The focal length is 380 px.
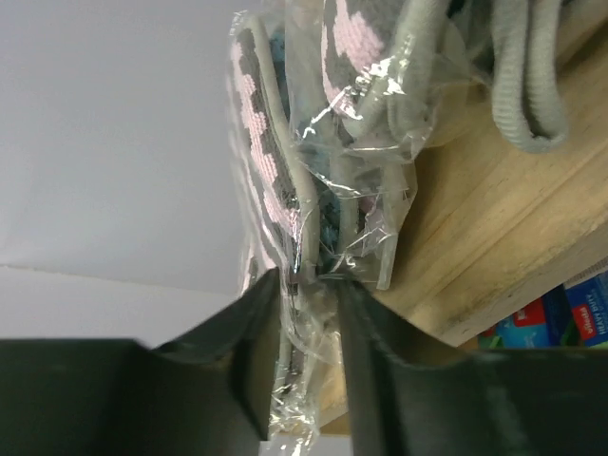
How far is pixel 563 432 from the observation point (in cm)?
2.9

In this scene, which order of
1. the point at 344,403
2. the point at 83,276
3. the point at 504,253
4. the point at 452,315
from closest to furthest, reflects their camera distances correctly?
1. the point at 504,253
2. the point at 452,315
3. the point at 344,403
4. the point at 83,276

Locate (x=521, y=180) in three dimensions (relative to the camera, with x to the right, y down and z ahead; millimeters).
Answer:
(60, -15, 106)

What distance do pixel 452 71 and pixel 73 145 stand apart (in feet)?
1.725

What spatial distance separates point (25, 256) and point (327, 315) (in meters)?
0.741

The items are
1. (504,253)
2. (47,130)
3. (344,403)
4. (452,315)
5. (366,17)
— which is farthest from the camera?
(47,130)

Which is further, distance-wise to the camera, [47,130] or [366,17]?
[47,130]

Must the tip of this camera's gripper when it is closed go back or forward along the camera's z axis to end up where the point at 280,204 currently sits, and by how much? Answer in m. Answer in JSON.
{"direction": "back", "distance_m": 0.024}

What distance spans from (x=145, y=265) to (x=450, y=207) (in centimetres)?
68.2

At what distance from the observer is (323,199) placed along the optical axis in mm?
121

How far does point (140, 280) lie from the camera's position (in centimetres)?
74.7

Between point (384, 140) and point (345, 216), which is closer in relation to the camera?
point (384, 140)

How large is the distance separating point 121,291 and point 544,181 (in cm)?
77.7

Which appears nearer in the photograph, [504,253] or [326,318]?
[504,253]

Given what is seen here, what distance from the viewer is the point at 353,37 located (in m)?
0.090

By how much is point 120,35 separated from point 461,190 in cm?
38.0

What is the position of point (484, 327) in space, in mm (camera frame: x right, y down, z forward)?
(60, 32, 129)

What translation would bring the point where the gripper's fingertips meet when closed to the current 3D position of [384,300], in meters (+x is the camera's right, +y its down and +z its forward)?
(0.036, 0.014, 0.028)

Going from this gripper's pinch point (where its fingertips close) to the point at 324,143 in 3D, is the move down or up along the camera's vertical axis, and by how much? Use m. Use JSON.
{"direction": "up", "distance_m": 0.044}

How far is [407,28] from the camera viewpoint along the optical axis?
0.078 m

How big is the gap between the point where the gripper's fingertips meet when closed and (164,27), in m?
0.334

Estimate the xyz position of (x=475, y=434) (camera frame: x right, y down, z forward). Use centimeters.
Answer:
(1.4, 1.7, 3.2)

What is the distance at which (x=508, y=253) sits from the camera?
0.107 meters

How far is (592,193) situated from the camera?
8.5 centimetres

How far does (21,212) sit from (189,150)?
12.41 inches

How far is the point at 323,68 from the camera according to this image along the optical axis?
103mm

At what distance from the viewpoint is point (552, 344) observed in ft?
0.842
